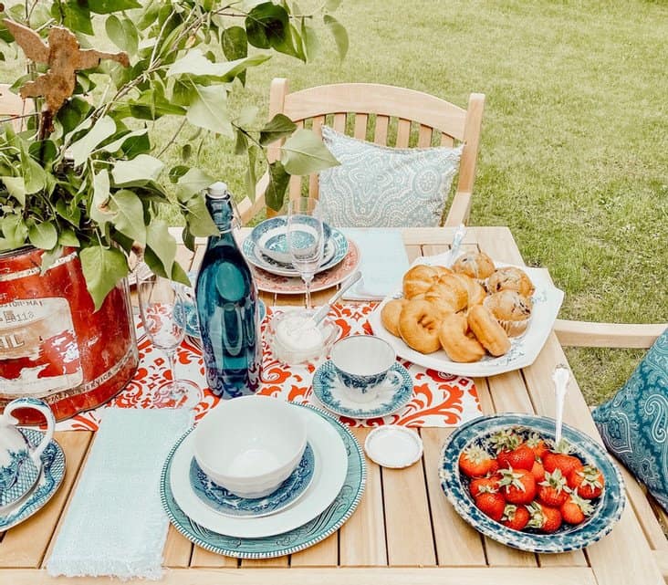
Query: Does the white dinner plate seen at [487, 362] or the light blue napkin seen at [120, 497] sit farther from the camera?
Result: the white dinner plate
Query: Between the blue patterned dinner plate seen at [284, 538] and the spot at [183, 387], which is nearer the lens?
Result: the blue patterned dinner plate seen at [284, 538]
Query: Distance from camera: which is greater, the blue paisley pillow seen at [641, 422] or the blue glass bottle seen at [228, 307]?
Result: the blue paisley pillow
